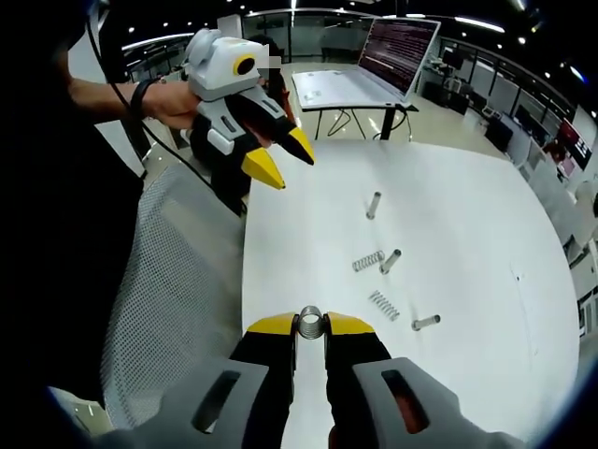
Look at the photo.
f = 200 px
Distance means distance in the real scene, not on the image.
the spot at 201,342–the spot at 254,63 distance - 355 millimeters
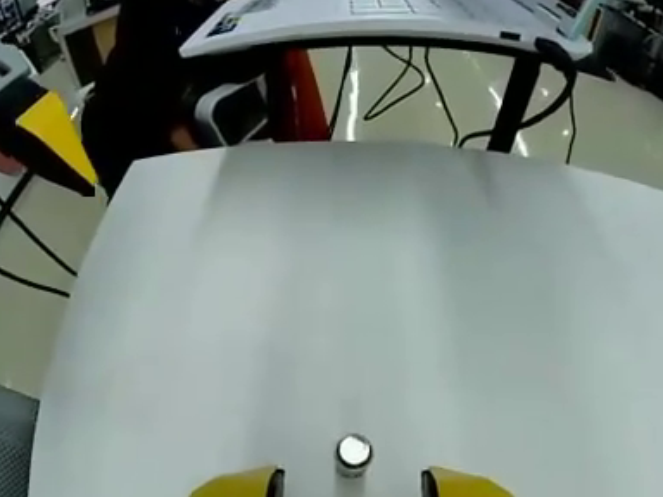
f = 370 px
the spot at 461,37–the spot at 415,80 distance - 2258 millimeters
